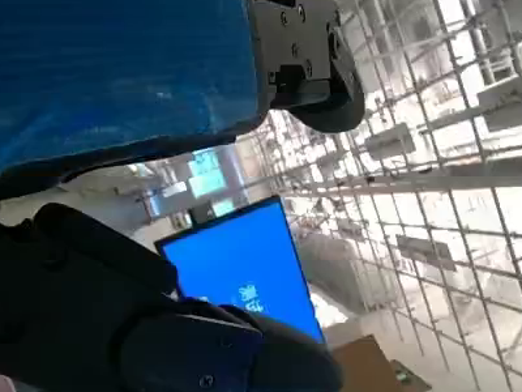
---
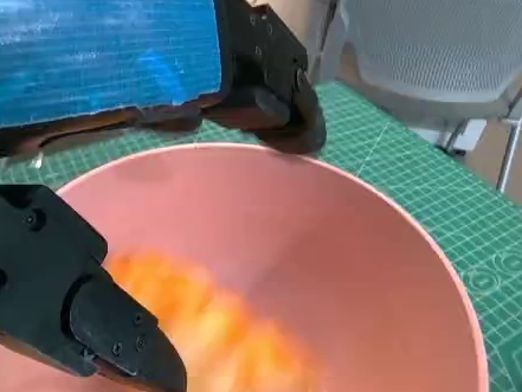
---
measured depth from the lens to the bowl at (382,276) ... 0.24 m
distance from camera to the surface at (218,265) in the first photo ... 1.23 m
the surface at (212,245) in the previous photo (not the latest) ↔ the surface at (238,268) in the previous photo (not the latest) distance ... 0.09 m
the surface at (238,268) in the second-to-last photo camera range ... 1.24 m
